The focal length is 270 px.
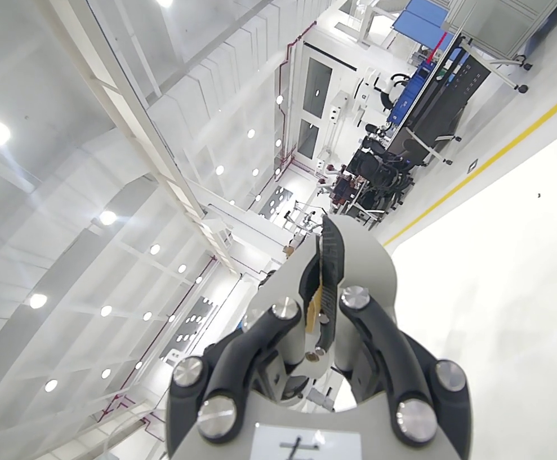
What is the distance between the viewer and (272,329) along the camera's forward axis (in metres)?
0.079

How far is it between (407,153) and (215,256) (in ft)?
14.654

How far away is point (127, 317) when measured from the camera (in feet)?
16.115

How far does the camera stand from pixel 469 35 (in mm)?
2030

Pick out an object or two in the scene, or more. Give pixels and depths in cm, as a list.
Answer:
- grey cabinet [518,7]: 171.9 cm

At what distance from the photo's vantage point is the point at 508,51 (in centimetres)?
195.7

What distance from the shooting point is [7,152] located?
8.200 feet

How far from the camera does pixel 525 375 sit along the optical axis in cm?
17.7

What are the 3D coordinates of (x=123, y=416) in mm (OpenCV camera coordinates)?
(-2875, 3433, 4934)

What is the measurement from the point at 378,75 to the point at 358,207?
2023 millimetres

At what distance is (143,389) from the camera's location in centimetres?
529.0

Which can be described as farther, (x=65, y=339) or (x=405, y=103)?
(x=65, y=339)

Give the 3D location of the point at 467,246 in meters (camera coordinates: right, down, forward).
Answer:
(0.256, 0.021, 0.341)

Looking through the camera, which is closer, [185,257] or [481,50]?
[481,50]

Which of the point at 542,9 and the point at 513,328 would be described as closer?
the point at 513,328

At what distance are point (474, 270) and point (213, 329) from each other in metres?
6.050

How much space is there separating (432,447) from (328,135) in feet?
19.817

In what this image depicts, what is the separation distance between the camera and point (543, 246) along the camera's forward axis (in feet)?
0.710
